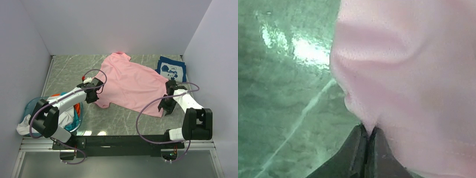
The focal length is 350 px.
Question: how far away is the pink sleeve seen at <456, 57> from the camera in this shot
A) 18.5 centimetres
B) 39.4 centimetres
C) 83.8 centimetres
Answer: A

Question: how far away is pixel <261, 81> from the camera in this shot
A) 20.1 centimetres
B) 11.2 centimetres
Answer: A

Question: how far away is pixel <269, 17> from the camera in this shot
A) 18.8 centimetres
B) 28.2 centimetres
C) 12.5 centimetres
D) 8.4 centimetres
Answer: A

